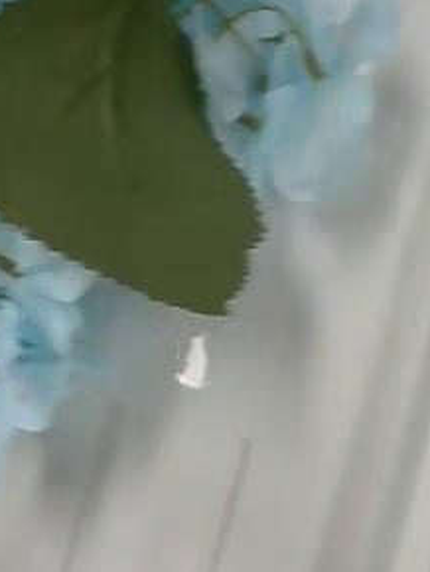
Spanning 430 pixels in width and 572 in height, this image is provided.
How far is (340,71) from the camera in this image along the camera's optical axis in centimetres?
25.5

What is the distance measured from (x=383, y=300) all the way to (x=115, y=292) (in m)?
0.10

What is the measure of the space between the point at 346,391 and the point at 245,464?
43mm

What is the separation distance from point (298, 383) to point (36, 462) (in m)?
0.10

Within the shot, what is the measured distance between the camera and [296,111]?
0.25 metres

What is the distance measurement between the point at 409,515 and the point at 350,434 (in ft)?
0.12

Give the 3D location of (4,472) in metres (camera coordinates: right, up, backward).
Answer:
(-0.077, -0.069, -0.280)

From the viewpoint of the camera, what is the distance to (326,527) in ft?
0.86

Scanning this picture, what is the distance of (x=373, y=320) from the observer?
267mm

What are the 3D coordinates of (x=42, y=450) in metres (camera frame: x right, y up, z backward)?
(-0.063, -0.060, -0.279)

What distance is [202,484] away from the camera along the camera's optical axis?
26.9 cm

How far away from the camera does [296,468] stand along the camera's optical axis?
0.27 m

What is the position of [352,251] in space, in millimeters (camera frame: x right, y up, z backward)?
(48, 12, -270)

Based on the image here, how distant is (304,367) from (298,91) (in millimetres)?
91

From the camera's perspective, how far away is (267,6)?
252 millimetres

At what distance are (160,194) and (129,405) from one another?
0.09m

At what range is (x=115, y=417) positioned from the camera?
27.6cm

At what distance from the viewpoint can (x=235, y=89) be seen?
252 mm
